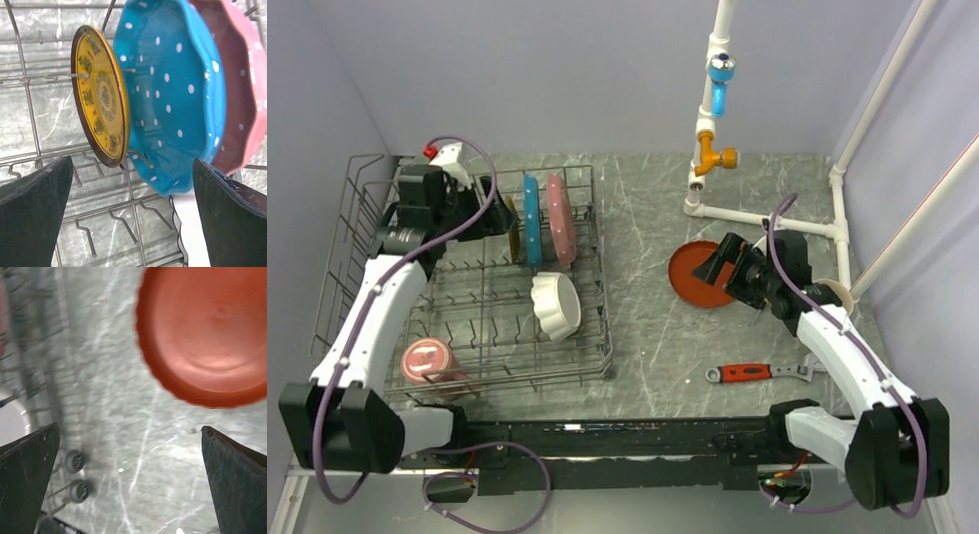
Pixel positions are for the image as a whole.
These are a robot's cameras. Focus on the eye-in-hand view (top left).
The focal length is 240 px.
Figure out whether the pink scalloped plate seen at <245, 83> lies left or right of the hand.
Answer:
right
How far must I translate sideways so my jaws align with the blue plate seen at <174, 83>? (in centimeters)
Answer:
3.4 cm right
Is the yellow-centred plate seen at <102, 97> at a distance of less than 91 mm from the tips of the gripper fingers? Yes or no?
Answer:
no
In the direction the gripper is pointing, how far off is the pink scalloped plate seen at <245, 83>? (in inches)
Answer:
roughly 2.5 in
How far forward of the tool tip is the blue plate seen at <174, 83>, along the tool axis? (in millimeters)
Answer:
roughly 90 mm
